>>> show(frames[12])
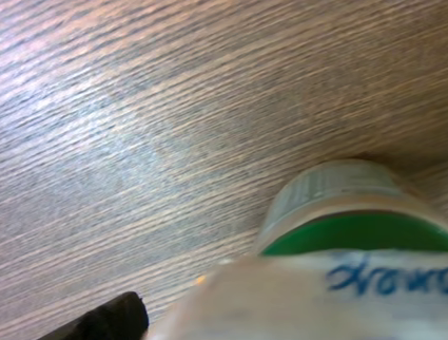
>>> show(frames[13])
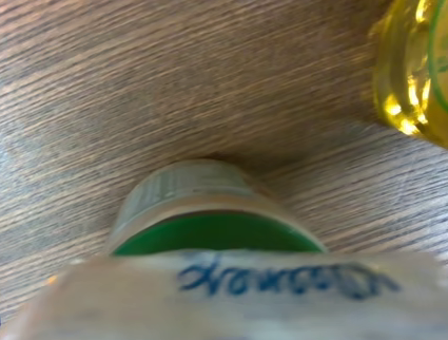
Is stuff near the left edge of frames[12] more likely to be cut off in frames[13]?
yes
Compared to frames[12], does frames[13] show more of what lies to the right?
yes
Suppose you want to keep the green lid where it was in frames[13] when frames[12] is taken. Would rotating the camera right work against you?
no
